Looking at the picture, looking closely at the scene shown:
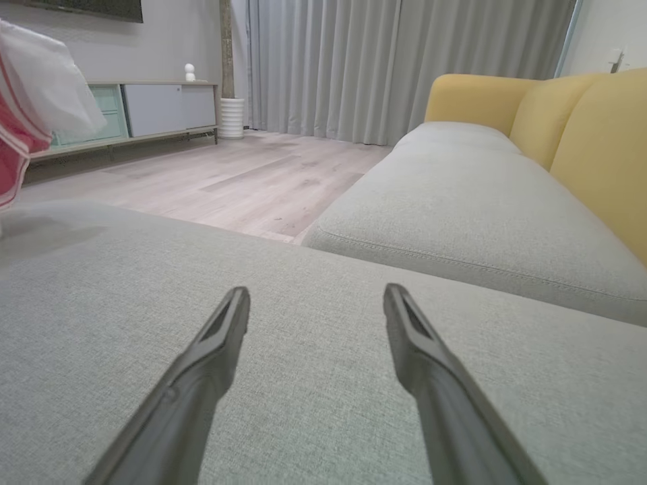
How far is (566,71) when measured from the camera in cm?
256.9

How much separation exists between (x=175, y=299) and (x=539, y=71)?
3.674m

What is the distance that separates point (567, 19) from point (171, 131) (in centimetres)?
327.8

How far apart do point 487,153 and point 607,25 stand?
1554 mm

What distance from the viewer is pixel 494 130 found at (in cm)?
211.4

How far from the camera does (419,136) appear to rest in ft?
5.344

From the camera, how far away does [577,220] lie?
633 mm

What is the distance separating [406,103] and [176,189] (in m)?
2.522

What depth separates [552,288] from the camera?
45.9 centimetres

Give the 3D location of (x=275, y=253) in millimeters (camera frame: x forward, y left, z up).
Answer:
(380, 55, -13)

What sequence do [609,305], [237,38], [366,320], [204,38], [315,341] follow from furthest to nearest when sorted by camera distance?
[237,38]
[204,38]
[609,305]
[366,320]
[315,341]

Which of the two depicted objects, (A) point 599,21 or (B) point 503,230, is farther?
(A) point 599,21

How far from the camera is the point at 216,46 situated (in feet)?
10.530

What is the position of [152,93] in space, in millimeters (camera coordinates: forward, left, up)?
(2267, 1155, 1008)

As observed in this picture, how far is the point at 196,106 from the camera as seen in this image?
8.877ft

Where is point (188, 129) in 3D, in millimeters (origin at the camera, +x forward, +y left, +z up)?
(2683, 1080, 899)

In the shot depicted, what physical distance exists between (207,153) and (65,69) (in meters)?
2.476

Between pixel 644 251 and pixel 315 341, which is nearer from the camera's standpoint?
pixel 315 341

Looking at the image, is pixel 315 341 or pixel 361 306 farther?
pixel 361 306

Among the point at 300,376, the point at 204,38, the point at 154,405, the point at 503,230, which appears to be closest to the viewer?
the point at 154,405

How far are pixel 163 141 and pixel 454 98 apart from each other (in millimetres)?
2450

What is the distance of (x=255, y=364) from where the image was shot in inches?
8.24

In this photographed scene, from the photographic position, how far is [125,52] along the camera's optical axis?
7.870 ft
